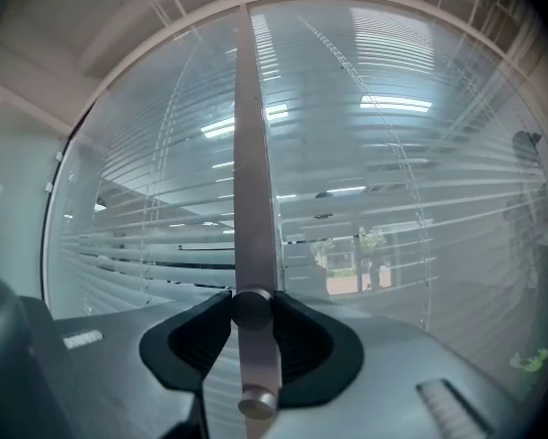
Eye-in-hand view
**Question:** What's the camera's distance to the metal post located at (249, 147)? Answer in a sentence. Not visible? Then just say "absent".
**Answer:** The distance from the camera to the metal post located at (249, 147) comes out to 13.2 cm.

